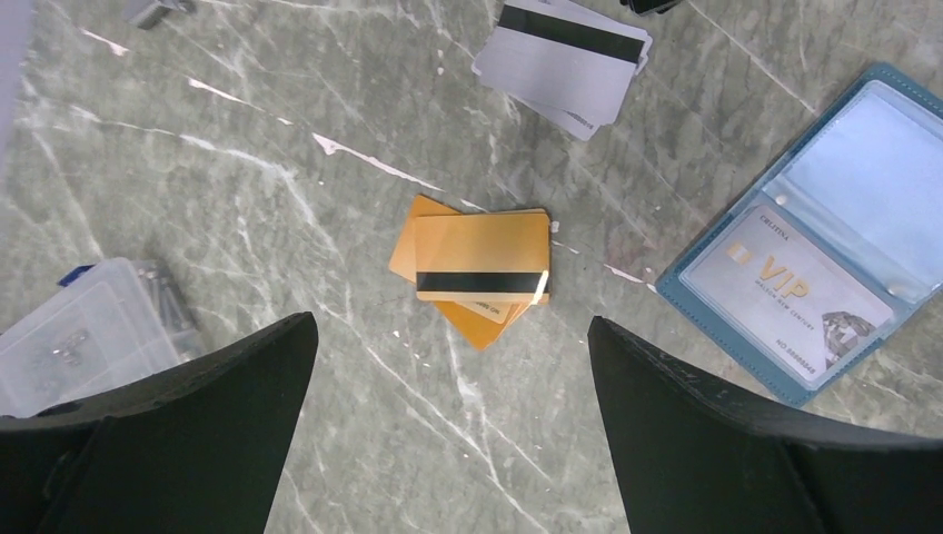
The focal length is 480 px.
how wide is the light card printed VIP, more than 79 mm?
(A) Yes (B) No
B
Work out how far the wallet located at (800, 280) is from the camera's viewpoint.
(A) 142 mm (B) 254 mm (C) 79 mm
B
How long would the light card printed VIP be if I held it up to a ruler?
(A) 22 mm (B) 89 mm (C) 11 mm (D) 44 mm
B
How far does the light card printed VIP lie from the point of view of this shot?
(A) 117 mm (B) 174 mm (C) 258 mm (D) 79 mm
C
